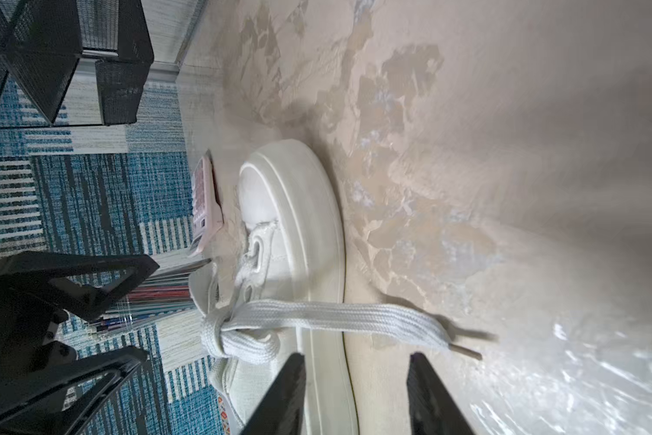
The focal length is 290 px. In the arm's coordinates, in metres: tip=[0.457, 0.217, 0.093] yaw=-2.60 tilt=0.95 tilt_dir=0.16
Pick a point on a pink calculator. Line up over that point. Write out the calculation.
Pink calculator: at (206, 197)
Spot straight below the gripper: (471, 304)
Gap right in the image ≈ -0.423 m
Gap up in the image ≈ 0.007 m
Image right, in the arm's axes = (cos(yaw), sin(yaw)) = (cos(-2.60), sin(-2.60)) = (-0.857, -0.516)
Image up, in the arm's axes = (-sin(yaw), cos(yaw)) = (0.516, -0.857)
Move = gap right · image right + gap up · image up = -0.423 · (-0.857, -0.516) + 0.007 · (0.516, -0.857) = (0.366, 0.212) m
Target = tip + move = (0.457, 0.217) + (0.366, 0.212) = (0.823, 0.429) m
Length of the move = √(0.366² + 0.212²) = 0.423 m
Lined up to begin with (within 0.02 m)? 0.423 ≥ 0.02, so no
